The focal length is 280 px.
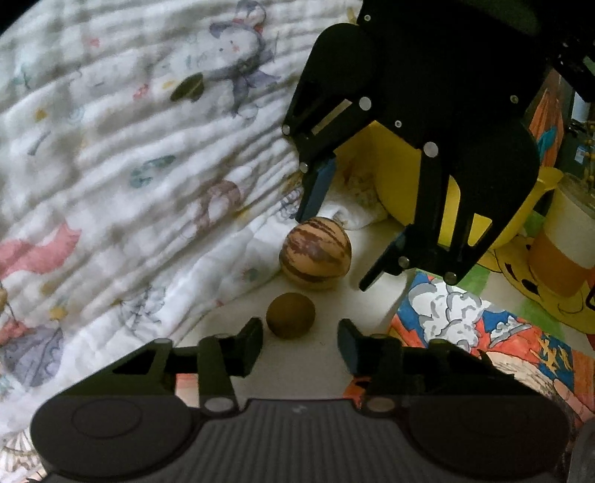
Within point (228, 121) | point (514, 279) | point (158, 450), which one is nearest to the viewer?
point (158, 450)

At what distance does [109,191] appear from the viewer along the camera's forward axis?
0.092 metres

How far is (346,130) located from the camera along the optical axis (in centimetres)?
13.4

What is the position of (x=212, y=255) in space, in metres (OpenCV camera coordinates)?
(-0.056, -0.001, 0.171)

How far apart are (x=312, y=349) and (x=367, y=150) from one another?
0.202 m

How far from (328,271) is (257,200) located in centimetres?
6.8

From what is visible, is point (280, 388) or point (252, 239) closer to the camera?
point (280, 388)

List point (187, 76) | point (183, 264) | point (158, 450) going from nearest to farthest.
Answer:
1. point (158, 450)
2. point (187, 76)
3. point (183, 264)

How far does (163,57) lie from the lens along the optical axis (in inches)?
3.20

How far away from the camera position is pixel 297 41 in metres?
0.133

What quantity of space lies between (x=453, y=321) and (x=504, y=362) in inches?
1.99

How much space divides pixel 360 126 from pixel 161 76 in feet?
0.325

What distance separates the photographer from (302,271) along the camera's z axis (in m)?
0.175

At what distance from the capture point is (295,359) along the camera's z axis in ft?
0.509

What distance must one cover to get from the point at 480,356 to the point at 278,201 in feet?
0.606

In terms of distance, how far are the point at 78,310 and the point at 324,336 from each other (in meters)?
0.141

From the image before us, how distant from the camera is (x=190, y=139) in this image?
11.5 centimetres

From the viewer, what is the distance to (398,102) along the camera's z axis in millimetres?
107

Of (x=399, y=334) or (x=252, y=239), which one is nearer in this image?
(x=399, y=334)

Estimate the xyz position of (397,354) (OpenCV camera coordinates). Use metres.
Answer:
(0.033, 0.033, 0.086)

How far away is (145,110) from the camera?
8.9cm

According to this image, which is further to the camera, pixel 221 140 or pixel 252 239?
pixel 252 239

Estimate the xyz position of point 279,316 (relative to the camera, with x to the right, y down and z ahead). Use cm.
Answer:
(-1.2, 3.5, 16.0)
